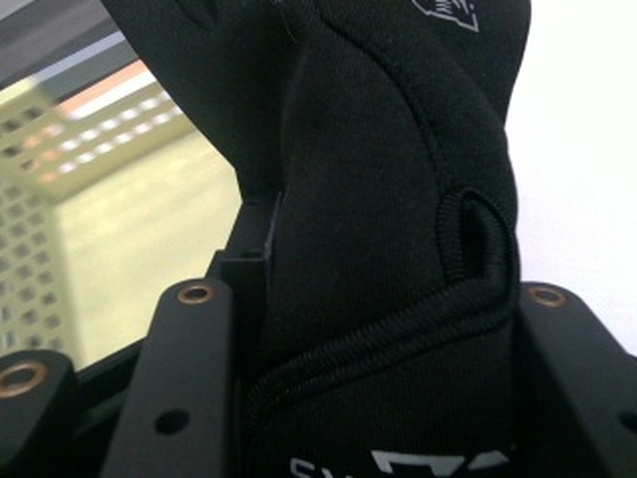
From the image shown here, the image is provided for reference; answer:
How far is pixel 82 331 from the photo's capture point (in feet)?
0.88

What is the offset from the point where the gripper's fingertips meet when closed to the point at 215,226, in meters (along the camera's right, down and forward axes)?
(-0.076, -0.010, 0.166)

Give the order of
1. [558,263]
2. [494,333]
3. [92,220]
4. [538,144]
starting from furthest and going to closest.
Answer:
[92,220], [538,144], [558,263], [494,333]

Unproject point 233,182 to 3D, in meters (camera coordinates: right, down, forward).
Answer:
(-0.056, -0.038, 0.287)

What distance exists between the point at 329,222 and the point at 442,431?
38mm

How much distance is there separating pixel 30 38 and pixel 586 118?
63.44 inches

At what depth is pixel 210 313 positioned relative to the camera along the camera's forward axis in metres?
0.07

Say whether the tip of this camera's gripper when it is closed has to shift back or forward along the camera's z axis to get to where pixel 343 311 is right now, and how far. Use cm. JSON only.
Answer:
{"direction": "back", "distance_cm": 4.0}

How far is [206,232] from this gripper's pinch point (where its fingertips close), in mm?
186

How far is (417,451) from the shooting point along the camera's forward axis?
2.63 inches

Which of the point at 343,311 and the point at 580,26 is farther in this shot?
the point at 580,26

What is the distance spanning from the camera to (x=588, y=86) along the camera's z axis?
267 mm

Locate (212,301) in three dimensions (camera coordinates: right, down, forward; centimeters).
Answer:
(-1.8, 1.1, 7.5)

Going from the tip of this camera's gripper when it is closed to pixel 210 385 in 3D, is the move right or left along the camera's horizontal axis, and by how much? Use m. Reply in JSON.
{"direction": "left", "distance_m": 0.024}

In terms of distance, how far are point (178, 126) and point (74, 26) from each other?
1349mm

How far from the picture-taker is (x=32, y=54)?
131.1cm

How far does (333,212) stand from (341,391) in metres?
0.03

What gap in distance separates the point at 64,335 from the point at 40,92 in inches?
5.71

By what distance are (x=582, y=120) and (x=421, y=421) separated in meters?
0.26

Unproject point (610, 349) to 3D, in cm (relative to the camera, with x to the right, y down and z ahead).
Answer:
(4.5, 1.7, 6.6)

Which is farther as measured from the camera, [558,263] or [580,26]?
[580,26]

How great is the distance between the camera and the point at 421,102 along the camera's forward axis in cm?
7.5

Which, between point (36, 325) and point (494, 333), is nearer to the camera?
point (494, 333)

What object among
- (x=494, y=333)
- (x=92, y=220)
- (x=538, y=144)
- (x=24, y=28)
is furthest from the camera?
(x=24, y=28)

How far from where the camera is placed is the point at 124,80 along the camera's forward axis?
271 mm

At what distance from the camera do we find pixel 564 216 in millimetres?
243

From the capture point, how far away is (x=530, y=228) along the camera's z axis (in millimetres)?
244
